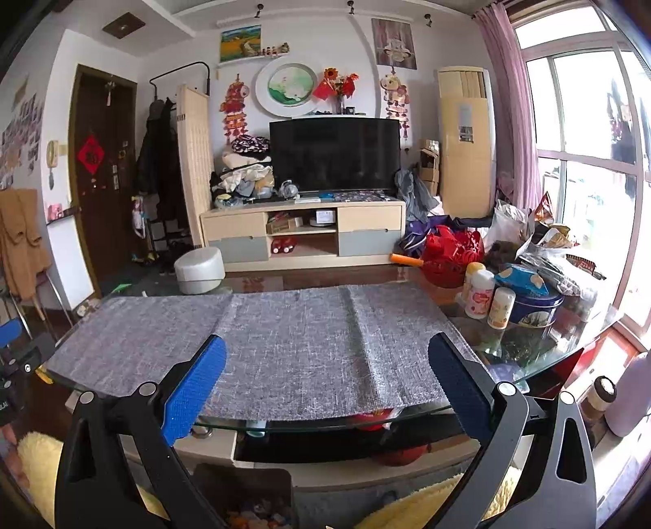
depth of the blue cookie tin seen at 533,305 = 0.40 meters
camera range to pixel 394,161 = 1.93 meters
the red basket seen at 452,252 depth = 0.61 meters
estimated 3D distance, the red basket seen at 452,252 to pixel 394,161 = 1.60 meters
depth at pixel 247,123 = 1.88 meters
pixel 331,133 z distance from camera = 1.84 meters
pixel 230,208 z distance from camera = 1.73 meters
